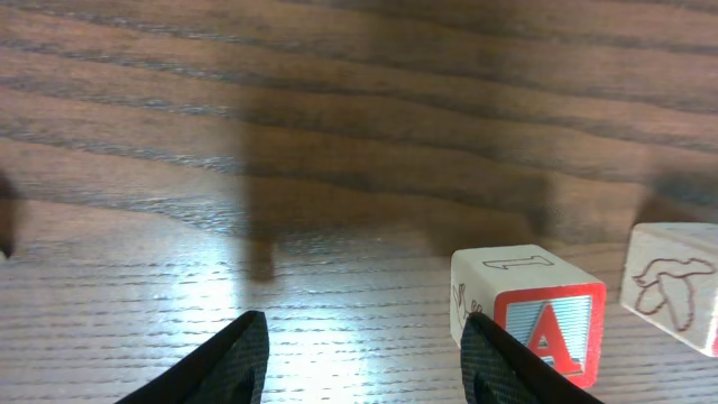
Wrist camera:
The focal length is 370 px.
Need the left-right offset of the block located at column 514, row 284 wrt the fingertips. Right 39 mm
